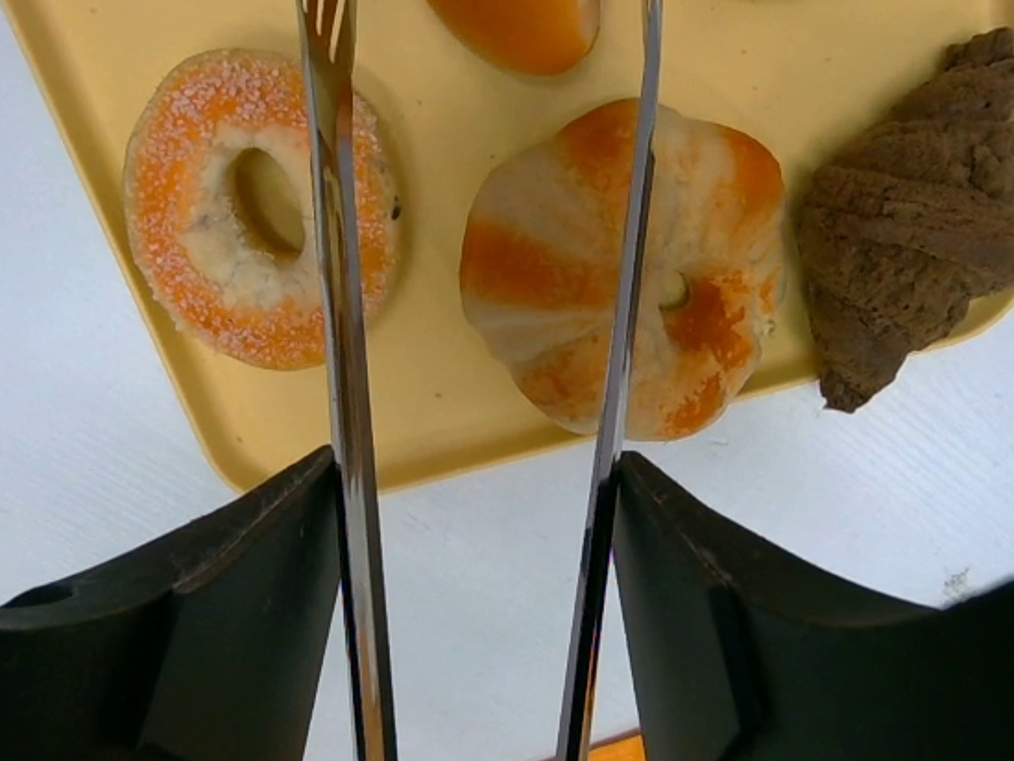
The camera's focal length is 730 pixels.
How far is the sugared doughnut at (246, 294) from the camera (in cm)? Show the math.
Physical span ~ 8.8 cm
Edges: (207, 53), (230, 355)
Apparent span = sqrt((230 - 207)**2 + (355 - 53)**2) = 303 px
Distance = focal length * physical span / apparent span = 730 * 8.8 / 303 = 21.2 cm
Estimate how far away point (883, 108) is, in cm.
23.7
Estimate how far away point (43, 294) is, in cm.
25.1
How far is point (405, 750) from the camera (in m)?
0.327
